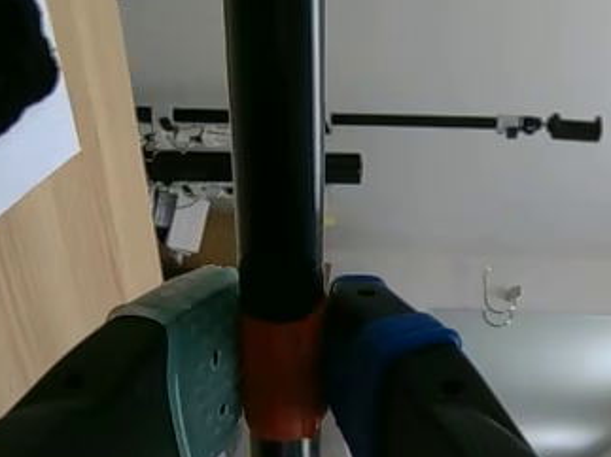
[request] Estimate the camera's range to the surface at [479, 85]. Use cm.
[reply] approx. 190.5 cm
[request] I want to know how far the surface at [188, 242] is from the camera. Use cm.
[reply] approx. 225.8 cm
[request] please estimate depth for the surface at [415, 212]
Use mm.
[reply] approx. 2605 mm
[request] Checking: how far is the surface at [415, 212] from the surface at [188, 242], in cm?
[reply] approx. 82.1 cm
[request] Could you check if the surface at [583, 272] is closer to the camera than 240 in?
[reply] yes
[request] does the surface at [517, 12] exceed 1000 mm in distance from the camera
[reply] yes
